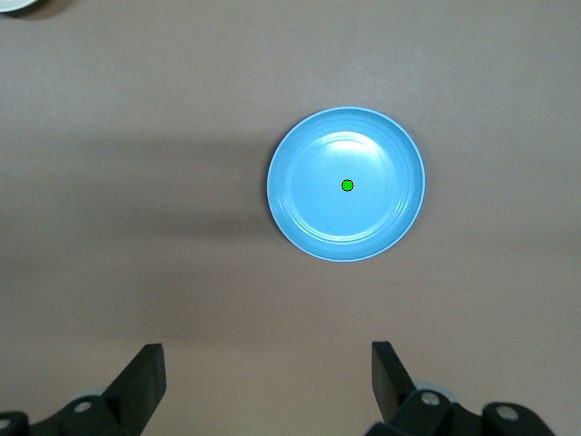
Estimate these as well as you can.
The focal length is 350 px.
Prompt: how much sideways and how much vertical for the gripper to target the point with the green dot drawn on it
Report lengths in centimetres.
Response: 8.5 cm right / 7.0 cm up.

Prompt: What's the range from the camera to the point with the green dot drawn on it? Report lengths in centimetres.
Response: 45.7 cm.

